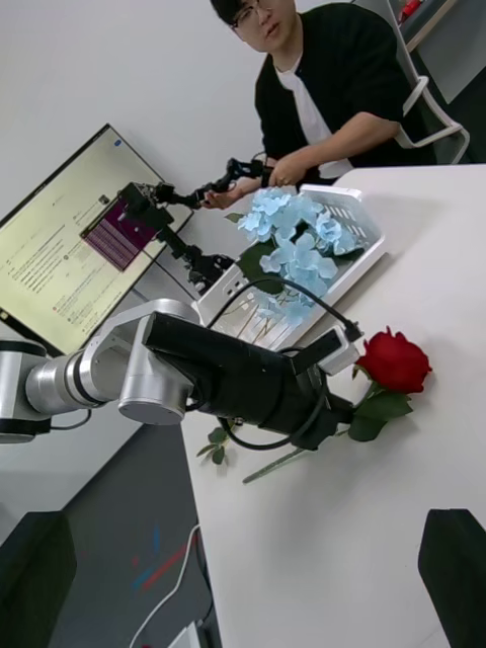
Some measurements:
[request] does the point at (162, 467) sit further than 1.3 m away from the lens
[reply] yes
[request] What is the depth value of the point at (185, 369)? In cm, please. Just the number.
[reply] 37.4
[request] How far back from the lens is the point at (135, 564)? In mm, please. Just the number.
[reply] 1885
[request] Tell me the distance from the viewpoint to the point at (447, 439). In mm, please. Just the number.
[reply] 406
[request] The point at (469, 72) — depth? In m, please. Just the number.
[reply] 2.697
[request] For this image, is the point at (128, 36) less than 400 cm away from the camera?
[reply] yes
